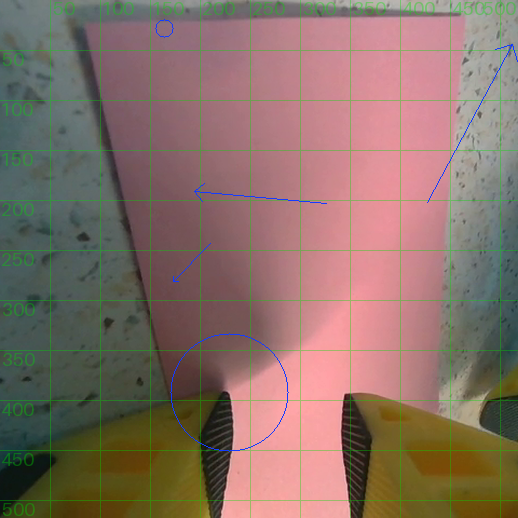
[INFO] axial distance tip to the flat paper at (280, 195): 1.6 centimeters
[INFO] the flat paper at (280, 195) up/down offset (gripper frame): 4.5 centimeters up
